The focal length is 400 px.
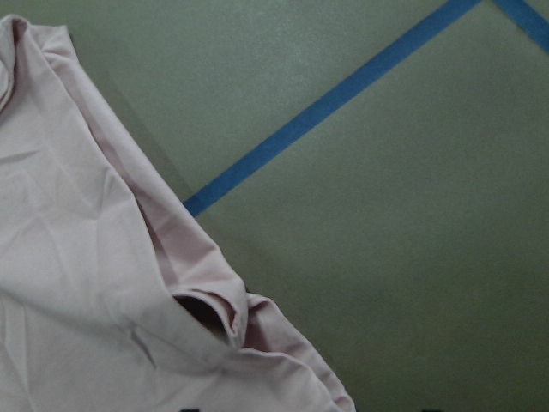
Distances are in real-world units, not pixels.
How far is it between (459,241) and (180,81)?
0.515 ft

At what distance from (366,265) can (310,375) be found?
52 millimetres

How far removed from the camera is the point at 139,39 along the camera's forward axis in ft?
0.727

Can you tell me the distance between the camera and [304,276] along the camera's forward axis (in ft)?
0.581

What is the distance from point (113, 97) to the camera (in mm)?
217

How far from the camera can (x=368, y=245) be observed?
0.571 feet

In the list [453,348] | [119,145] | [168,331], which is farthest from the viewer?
[119,145]

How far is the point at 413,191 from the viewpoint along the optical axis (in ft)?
0.572

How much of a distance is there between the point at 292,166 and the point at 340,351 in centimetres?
8.5

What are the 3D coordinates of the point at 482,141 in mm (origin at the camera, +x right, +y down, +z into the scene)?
(90, -28, 172)

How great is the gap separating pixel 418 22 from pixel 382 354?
153 mm

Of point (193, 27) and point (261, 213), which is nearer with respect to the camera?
point (261, 213)

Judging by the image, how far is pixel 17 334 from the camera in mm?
201

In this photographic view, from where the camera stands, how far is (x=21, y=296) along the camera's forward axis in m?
0.202

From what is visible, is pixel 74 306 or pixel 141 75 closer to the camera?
pixel 74 306

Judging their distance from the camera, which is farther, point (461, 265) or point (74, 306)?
point (74, 306)

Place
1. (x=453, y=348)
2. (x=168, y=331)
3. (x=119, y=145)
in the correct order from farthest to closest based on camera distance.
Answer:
1. (x=119, y=145)
2. (x=168, y=331)
3. (x=453, y=348)

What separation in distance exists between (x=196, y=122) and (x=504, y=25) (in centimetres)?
15.2

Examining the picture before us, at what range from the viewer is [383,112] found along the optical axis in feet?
0.603

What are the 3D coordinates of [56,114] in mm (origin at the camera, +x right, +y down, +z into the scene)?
(-122, -50, 220)

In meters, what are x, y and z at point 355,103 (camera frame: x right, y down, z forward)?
(0.038, -0.048, 0.187)

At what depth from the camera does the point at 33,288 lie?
0.199m

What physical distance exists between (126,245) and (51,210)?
0.167 feet
